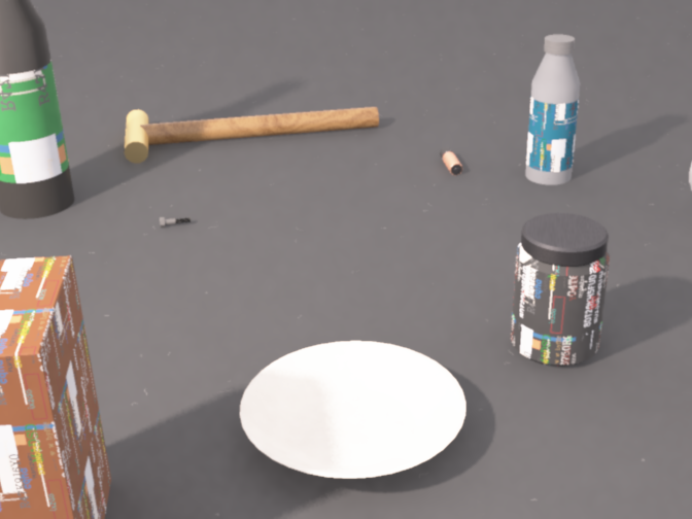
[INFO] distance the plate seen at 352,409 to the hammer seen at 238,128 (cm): 55.9
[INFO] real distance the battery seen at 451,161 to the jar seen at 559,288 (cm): 39.4
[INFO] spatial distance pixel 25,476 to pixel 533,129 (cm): 68.3
